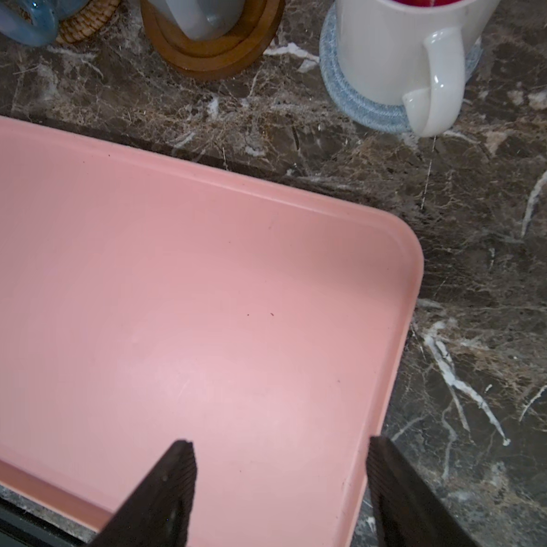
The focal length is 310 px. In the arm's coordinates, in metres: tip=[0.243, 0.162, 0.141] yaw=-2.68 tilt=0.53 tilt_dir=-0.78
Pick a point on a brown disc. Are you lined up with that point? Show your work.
Brown disc: at (215, 66)
Going straight down, the gripper lands at: (313, 359)
Offset right in the picture ≈ -0.070 m
Offset up in the picture ≈ 0.199 m
Picture right, in the arm's axes = (cos(yaw), sin(yaw)) = (cos(-2.68), sin(-2.68)) = (-0.895, -0.445)
Picture up, in the arm's axes = (-sin(yaw), cos(yaw)) = (0.445, -0.895)
Move = offset right × picture right + offset up × picture up = -0.070 × (-0.895, -0.445) + 0.199 × (0.445, -0.895) = (0.151, -0.147) m
New position = tip + move = (0.243, 0.162) + (0.151, -0.147) = (0.394, 0.015) m
Distance to move = √(0.151² + (-0.147)²) = 0.211 m
Lined up (within 0.02 m)? 0.211 ≥ 0.02, so no
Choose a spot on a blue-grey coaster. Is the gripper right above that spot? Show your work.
Blue-grey coaster: at (380, 117)
Going straight down, the gripper lands at: (313, 359)
Offset right in the picture ≈ 0.046 m
Offset up in the picture ≈ 0.156 m
Picture right, in the arm's axes = (cos(yaw), sin(yaw)) = (cos(-2.68), sin(-2.68)) = (-0.895, -0.445)
Picture up, in the arm's axes = (-sin(yaw), cos(yaw)) = (0.445, -0.895)
Move = offset right × picture right + offset up × picture up = 0.046 × (-0.895, -0.445) + 0.156 × (0.445, -0.895) = (0.028, -0.160) m
New position = tip + move = (0.243, 0.162) + (0.028, -0.160) = (0.271, 0.002) m
Distance to move = √(0.028² + (-0.160)²) = 0.162 m
Lined up (within 0.02 m)? 0.162 ≥ 0.02, so no
